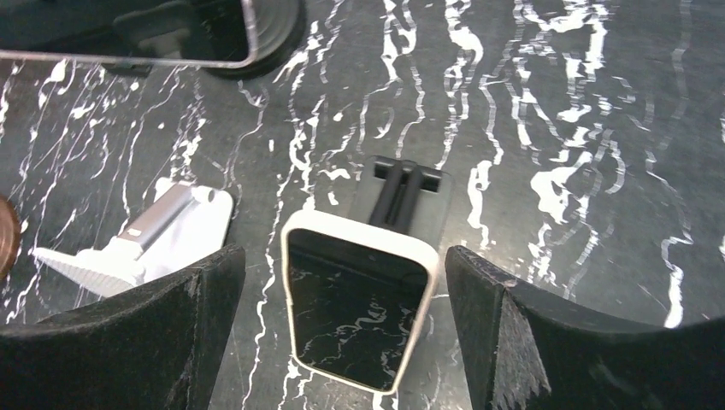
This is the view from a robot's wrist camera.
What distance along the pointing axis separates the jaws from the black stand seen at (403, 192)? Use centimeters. 8.7 centimeters
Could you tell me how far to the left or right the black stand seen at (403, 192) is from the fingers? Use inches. Right 1.4 inches
